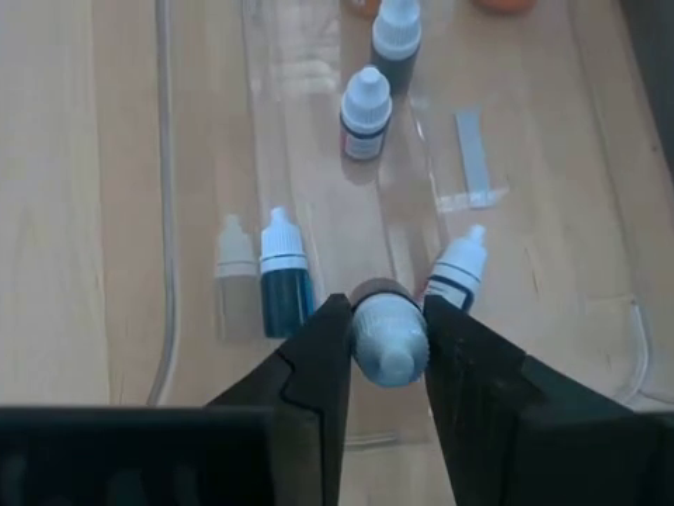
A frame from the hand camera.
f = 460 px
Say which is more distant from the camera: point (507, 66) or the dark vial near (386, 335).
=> Point (507, 66).
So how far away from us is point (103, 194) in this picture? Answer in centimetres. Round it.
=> ~18 cm.
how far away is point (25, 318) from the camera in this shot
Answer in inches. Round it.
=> ~7 in.
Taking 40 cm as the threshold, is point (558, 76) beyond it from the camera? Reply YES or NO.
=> NO.
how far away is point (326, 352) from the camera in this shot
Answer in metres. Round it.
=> ~0.08 m.
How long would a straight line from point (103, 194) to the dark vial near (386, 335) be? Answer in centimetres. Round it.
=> ~14 cm.
